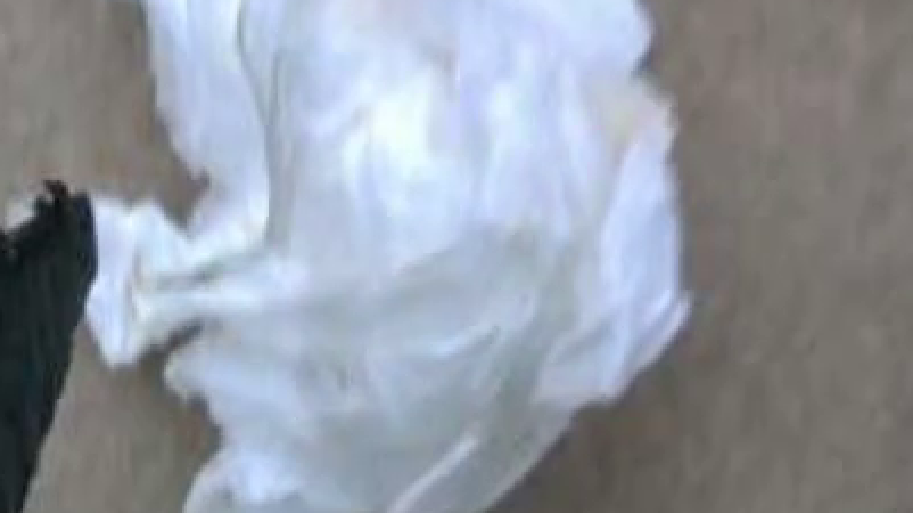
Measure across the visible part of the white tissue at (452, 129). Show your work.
Actual size ≈ 7.0 cm
Edge pixels: (178, 151), (668, 113)
Apparent size = √((668 - 178)² + (151 - 113)²) = 491 px
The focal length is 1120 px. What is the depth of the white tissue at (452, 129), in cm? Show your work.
Distance = focal length · actual size / apparent size = 1120 · 7.0 / 491 = 16.0 cm
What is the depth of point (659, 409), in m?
0.16
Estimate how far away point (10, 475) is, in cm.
10.4
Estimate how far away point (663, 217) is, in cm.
12.8
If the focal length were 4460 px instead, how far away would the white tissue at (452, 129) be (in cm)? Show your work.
Distance = focal length · actual size / apparent size = 4460 · 7.0 / 491 = 63.6 cm
